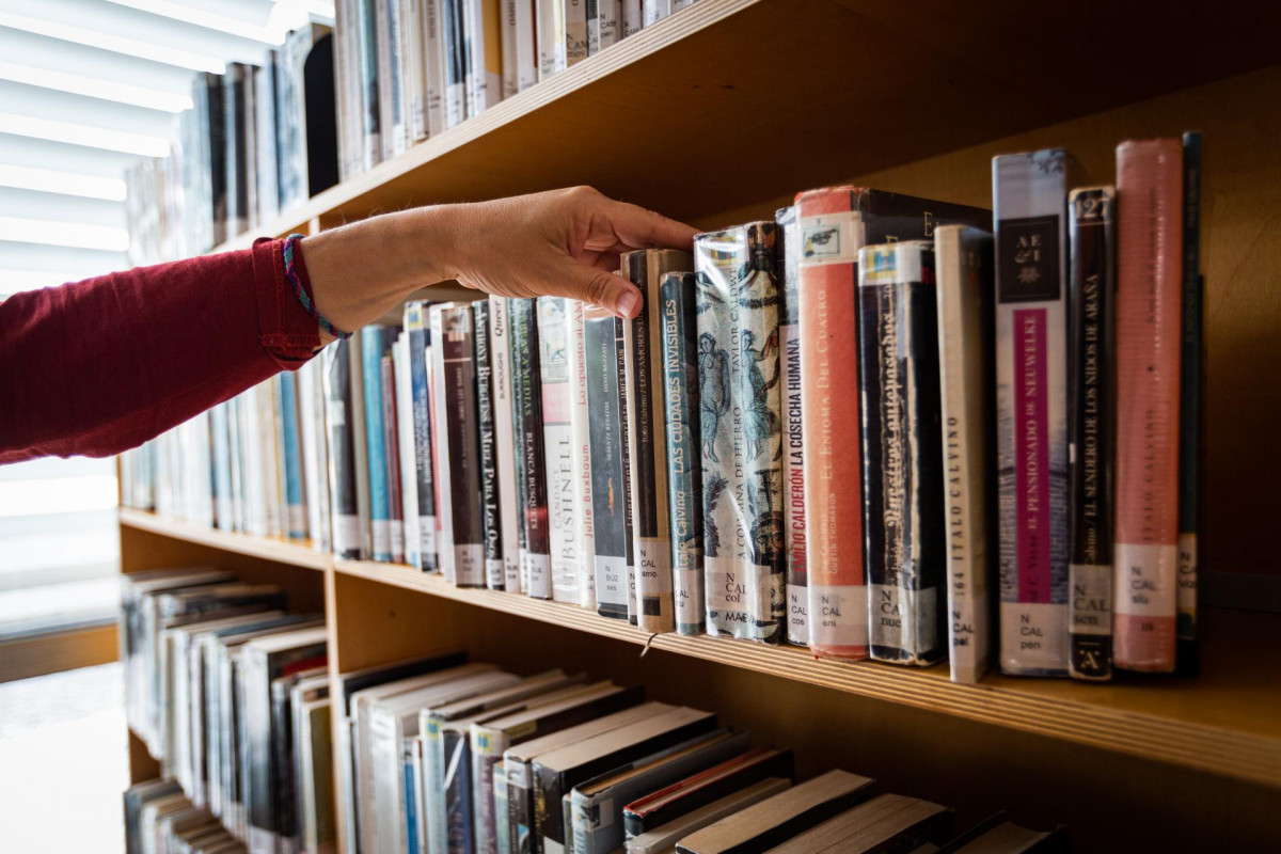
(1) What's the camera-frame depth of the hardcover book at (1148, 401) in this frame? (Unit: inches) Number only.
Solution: 15
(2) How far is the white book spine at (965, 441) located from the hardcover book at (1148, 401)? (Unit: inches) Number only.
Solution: 3
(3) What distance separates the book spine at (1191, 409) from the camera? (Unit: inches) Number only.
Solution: 15
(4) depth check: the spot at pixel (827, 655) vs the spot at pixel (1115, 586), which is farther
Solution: spot at pixel (827, 655)
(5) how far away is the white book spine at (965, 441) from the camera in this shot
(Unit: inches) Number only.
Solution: 16
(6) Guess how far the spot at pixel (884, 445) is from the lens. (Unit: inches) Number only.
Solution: 17
